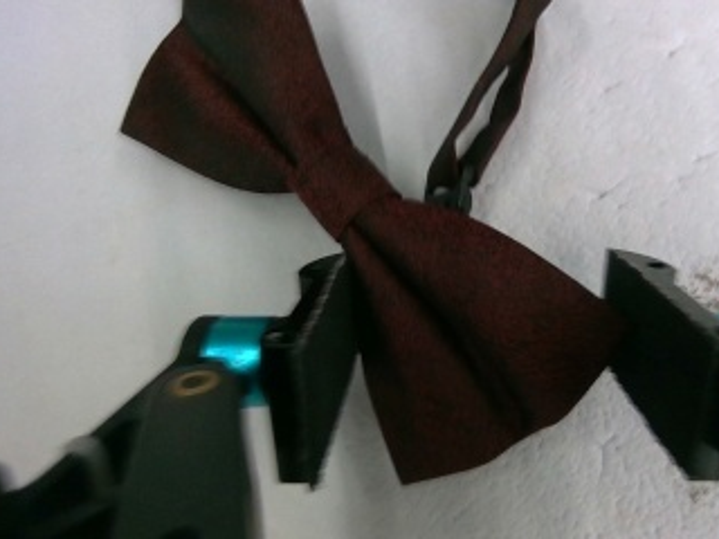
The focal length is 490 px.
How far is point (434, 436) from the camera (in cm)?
9.2
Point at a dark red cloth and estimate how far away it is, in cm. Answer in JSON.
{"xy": [490, 335], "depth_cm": 8.7}
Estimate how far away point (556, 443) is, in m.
0.115
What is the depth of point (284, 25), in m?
0.095
